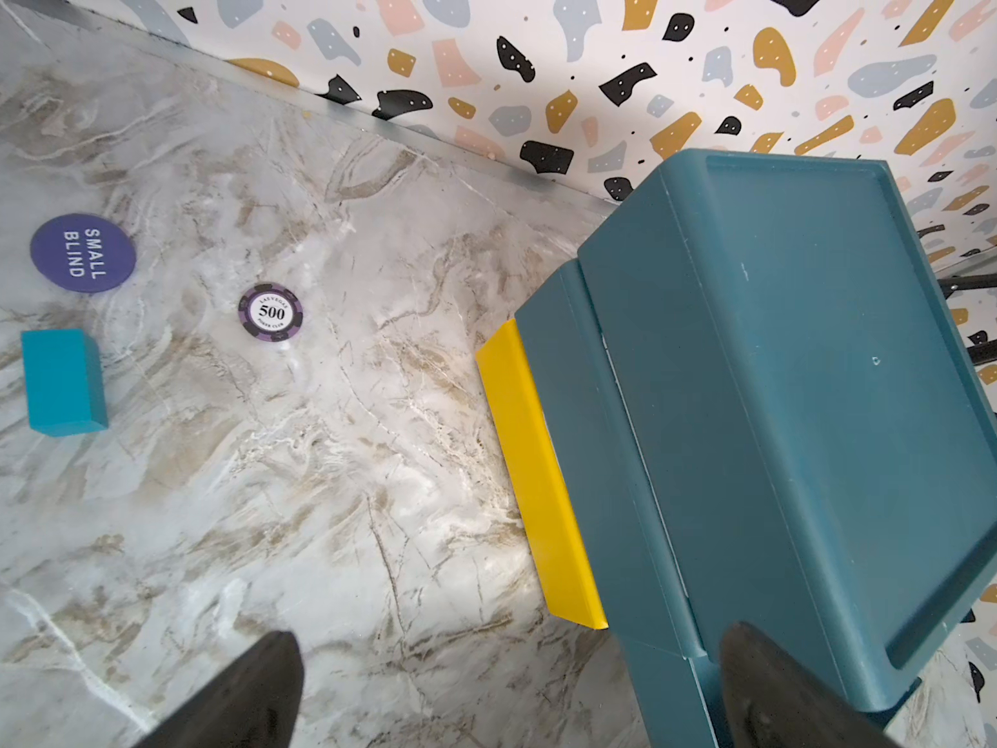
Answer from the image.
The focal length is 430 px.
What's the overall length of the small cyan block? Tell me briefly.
The estimate for the length of the small cyan block is 54 millimetres.

